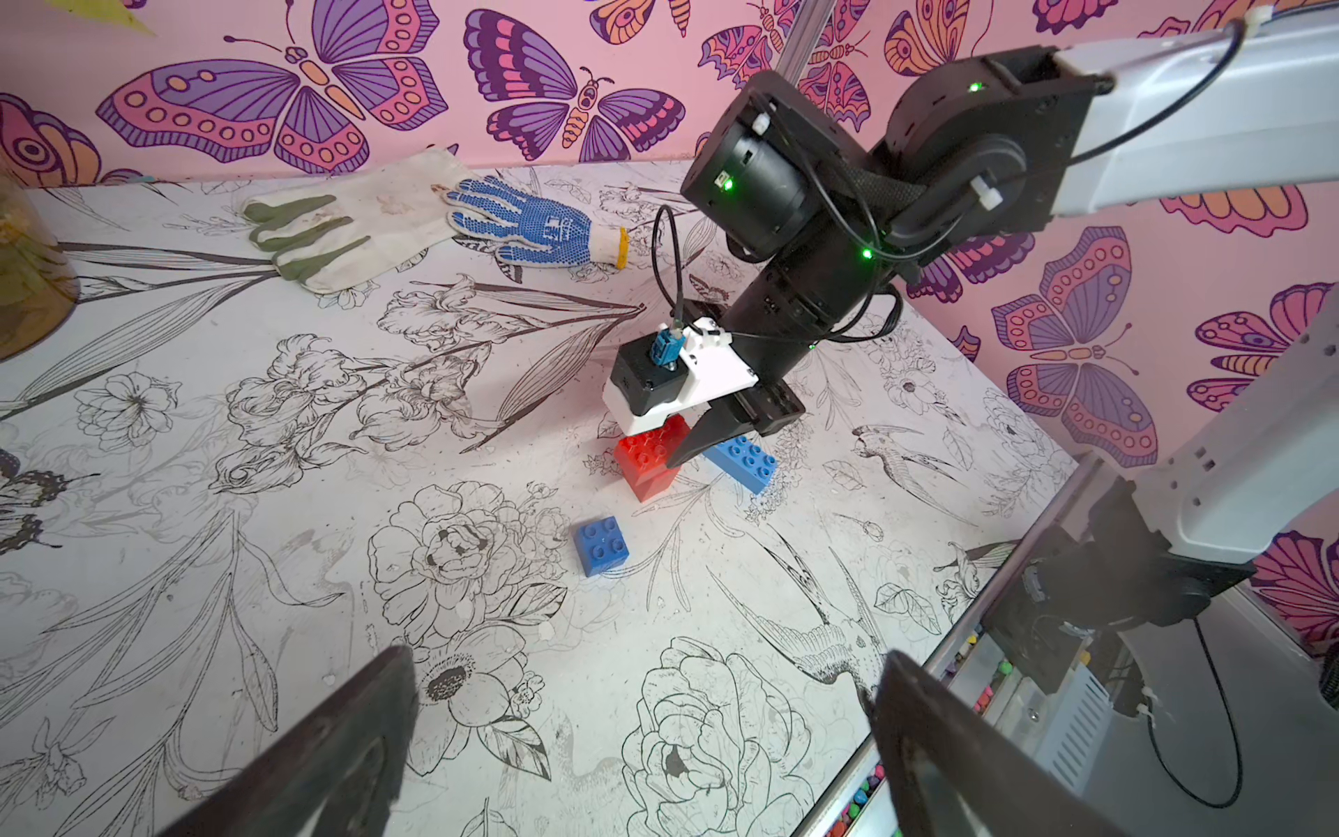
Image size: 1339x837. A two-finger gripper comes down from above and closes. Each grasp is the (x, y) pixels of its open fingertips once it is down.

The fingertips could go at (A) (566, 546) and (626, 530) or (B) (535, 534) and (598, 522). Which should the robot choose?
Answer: A

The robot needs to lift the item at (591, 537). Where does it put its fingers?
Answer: [[567, 561], [631, 538]]

